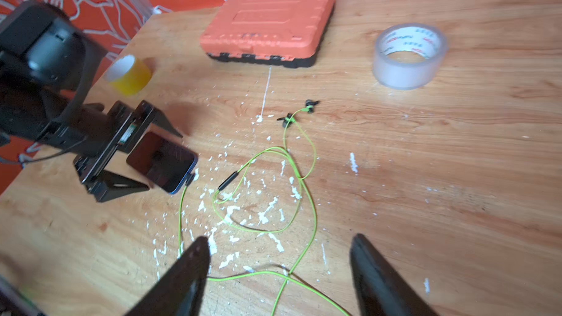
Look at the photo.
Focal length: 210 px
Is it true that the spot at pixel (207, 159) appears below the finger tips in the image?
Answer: No.
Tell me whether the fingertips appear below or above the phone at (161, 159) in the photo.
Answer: The fingertips appear below the phone at (161, 159) in the photo.
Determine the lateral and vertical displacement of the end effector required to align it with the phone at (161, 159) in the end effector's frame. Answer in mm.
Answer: The gripper should go 230 millimetres to the left and 134 millimetres down.
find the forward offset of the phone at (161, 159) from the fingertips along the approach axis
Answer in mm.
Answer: Estimated 261 millimetres.
